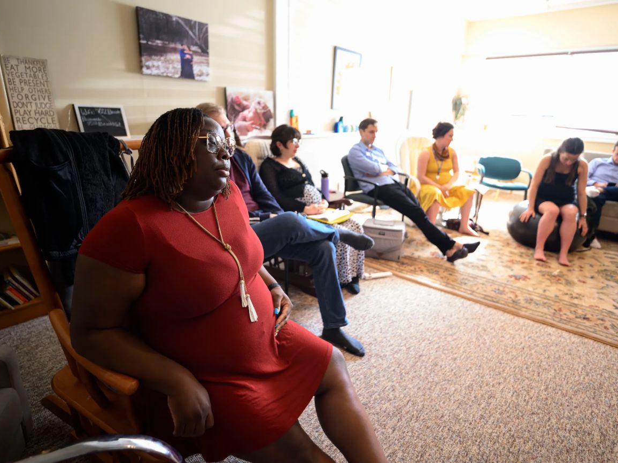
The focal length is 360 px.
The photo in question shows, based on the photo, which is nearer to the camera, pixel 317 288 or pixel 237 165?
pixel 317 288

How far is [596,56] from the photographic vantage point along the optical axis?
528cm

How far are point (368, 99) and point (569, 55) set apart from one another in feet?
11.1

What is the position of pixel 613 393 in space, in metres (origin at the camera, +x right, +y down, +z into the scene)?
(1.44, 0.77, 1.71)

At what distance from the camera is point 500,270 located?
3.03 metres

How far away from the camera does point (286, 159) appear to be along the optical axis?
2672mm

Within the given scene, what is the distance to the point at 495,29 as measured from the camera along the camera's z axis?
6.02m

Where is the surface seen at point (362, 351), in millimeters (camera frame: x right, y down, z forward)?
(282, 634, 1887)

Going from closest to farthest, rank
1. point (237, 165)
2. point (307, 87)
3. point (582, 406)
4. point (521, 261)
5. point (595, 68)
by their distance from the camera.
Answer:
point (582, 406), point (237, 165), point (521, 261), point (307, 87), point (595, 68)

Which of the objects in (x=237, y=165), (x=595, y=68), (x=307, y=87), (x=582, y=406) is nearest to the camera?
(x=582, y=406)

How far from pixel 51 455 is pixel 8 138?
222 centimetres

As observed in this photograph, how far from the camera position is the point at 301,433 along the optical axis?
3.00 ft

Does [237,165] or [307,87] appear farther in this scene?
[307,87]

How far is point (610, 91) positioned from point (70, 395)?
23.2 ft

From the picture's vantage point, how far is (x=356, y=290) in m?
2.54

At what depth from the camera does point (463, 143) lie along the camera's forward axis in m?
6.58

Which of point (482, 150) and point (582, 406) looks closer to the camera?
point (582, 406)

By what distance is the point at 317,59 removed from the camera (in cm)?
387

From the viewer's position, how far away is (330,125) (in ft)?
14.1

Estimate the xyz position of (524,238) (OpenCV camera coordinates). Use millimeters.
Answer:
(2086, 73, 3484)

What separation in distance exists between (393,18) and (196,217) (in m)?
4.84

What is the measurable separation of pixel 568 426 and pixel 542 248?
218cm

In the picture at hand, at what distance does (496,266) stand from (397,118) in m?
3.00
